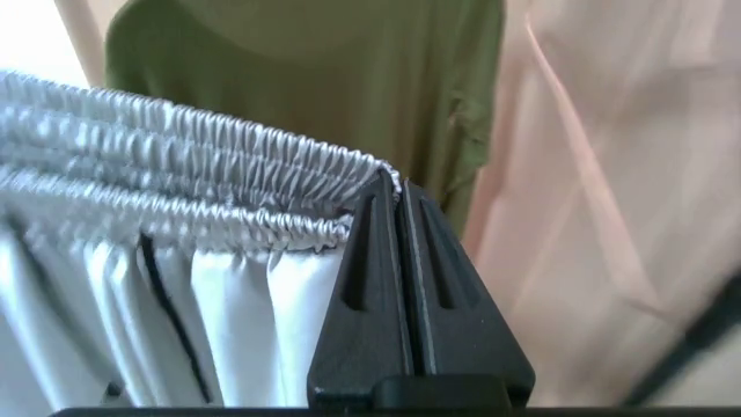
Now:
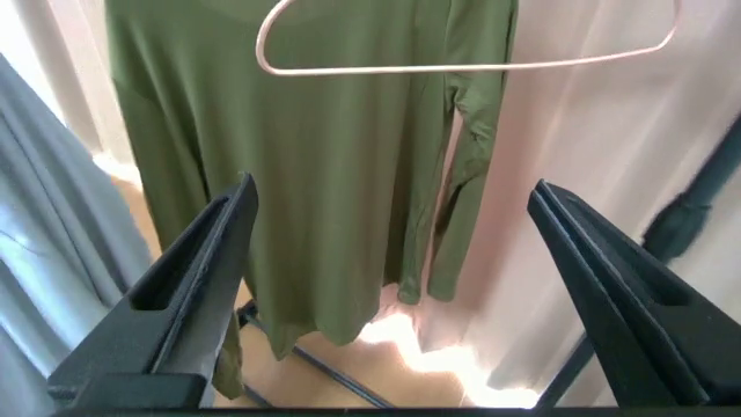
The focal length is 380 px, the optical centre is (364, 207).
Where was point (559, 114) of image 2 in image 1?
[596, 136]
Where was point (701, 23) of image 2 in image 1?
out of view
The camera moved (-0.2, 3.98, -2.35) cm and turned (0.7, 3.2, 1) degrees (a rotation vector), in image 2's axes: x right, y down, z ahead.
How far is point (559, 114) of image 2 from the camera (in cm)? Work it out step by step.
In image 1: (596, 136)
Lens distortion: small
With the camera's turn undone = (596, 136) rotated by (-0.7, -3.2, -1) degrees = (566, 139)
Parallax in y = 139 - 114 = 25 px
Pixels from centre = 139 - 207 = -68 px
Depth = (focal length * move down - pixels from centre * move ahead) / parallax = (380 * 3.98 - (-68) * (-2.35)) / 25 = (1512.4 - 159.8) / 25 = 1352.6 / 25 = 54.1 cm
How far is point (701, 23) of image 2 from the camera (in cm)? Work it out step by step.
In image 1: out of view, so can't triangulate
Estimated depth ~ 40.7 cm
